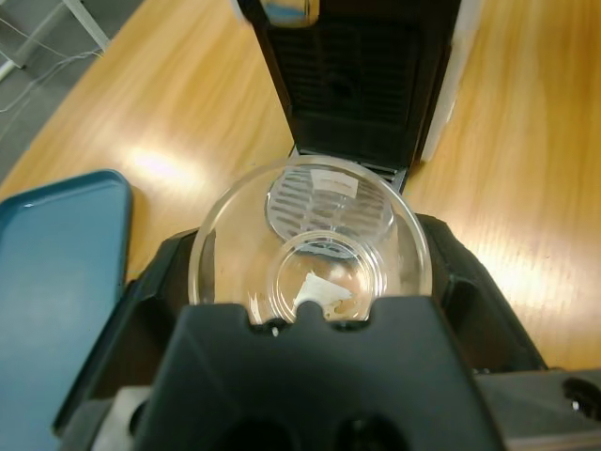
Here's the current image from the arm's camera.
Checking: how far is the surface at x=475, y=166 from my camera right now? Roughly is fine. Answer in a sentence.
Answer: That's 0.20 m.
The surface at x=392, y=44 and the surface at x=116, y=116: distance? Roughly is fine. Tell me briefly.
Answer: Roughly 0.31 m in a straight line.
Please report the distance between the lens and the surface at x=116, y=116. Roughly is fine. Tell me briefly.
Answer: About 0.30 m from the camera.
